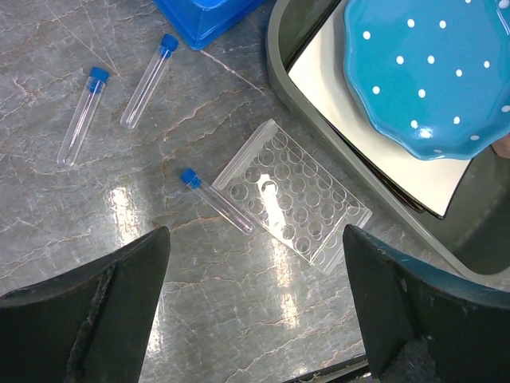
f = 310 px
### What vertical direction in the picture is the blue dotted plate at x=427, y=67 from the blue cap at x=190, y=179, up or down?
Up.

### Moving the blue cap at x=190, y=179 toward the blue dotted plate at x=427, y=67: is that a move to the left or to the right in this view?
Right.

### Would the gripper's fingertips pass the blue dotted plate at x=427, y=67 on a forward move of 0.12 metres? Return a boolean.
False

